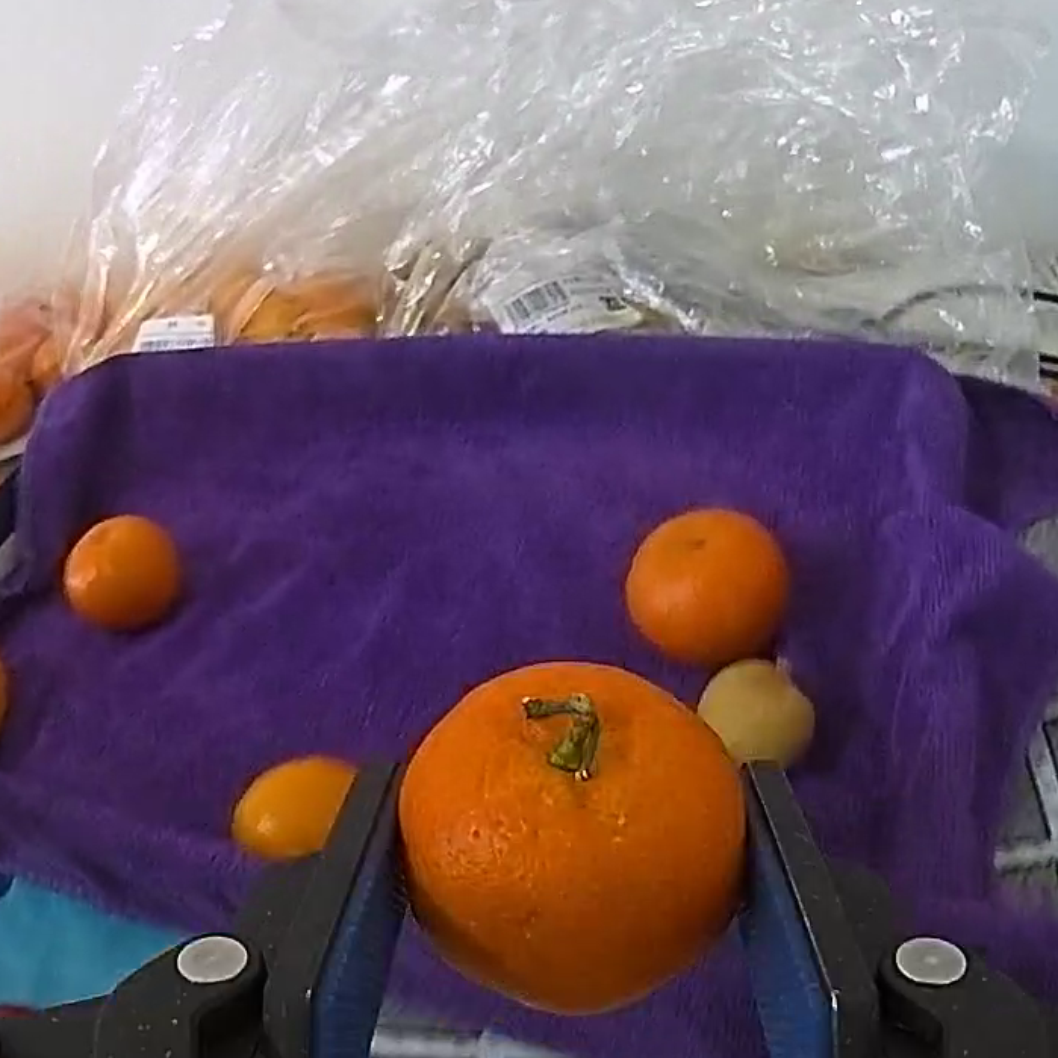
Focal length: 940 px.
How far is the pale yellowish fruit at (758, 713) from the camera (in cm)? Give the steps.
Real size ≈ 2.6 cm
Edges: (723, 670), (795, 759)
Size in the image = √((795 - 723)² + (759 - 670)²) = 114 px
Depth = focal length × real size / size in the image = 940 × 2.6 / 114 = 21.4 cm
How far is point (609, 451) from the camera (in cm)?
30.9
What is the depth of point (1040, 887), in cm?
17.6
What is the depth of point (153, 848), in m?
0.183
